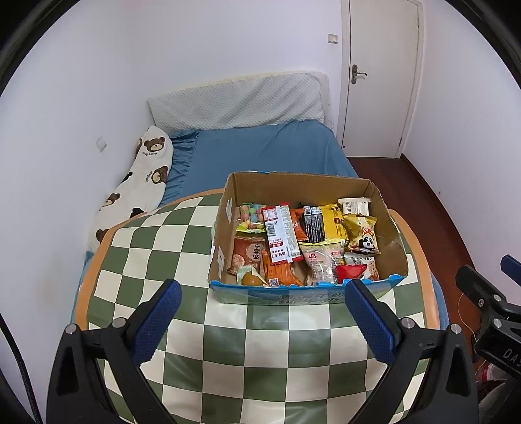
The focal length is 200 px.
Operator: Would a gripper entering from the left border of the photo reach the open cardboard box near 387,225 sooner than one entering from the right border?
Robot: No.
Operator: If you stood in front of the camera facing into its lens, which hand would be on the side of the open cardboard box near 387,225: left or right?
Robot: Left.
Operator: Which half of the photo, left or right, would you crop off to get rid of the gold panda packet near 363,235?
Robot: Right.
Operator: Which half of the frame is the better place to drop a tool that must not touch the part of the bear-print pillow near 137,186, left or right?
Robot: Right.
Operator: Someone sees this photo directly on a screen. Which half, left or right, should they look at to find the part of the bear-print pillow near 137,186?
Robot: Left.
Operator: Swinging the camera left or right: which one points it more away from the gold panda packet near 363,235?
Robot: Left.
